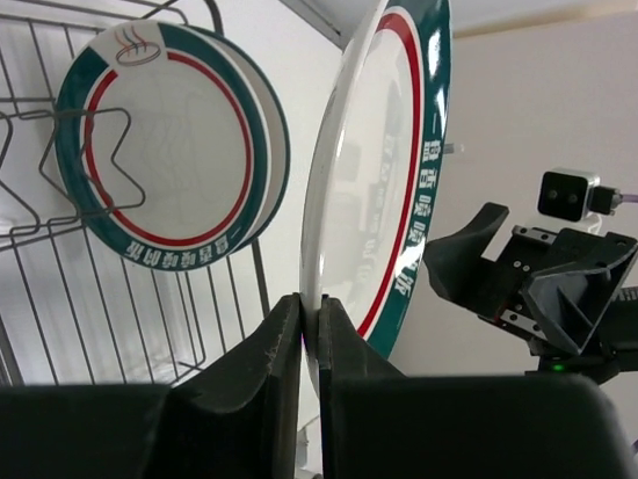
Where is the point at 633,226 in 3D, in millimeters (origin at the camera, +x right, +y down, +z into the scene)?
(589, -24, 826)

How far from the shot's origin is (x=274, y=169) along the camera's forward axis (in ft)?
1.176

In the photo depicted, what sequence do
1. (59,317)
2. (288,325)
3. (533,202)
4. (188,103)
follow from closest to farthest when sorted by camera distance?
(288,325) < (188,103) < (59,317) < (533,202)

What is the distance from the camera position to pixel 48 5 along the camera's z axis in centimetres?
39.1

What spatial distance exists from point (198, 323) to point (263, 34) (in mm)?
424

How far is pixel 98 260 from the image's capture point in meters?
0.438

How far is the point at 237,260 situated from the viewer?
2.034 ft

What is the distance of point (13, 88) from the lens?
1.220ft

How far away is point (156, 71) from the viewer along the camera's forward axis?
1.179 ft

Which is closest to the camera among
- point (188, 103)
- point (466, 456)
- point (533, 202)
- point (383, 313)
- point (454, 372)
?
point (466, 456)

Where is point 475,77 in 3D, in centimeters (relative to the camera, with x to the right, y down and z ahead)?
(33.7, -35.1, 97.3)

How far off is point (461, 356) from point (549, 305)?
2.479ft

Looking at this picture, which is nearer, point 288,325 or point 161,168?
point 288,325

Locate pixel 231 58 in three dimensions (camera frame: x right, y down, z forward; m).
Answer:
(-0.065, -0.134, 0.339)

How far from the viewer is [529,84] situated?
3.012ft

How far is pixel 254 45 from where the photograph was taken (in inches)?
25.61

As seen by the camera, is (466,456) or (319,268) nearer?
(466,456)

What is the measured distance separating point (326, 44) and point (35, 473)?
89.2 cm

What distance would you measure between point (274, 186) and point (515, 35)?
811mm

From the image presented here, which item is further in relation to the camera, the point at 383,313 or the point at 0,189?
the point at 0,189

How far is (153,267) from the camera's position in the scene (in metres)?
0.399

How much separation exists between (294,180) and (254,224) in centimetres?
38.3

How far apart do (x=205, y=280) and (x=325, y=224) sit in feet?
1.528
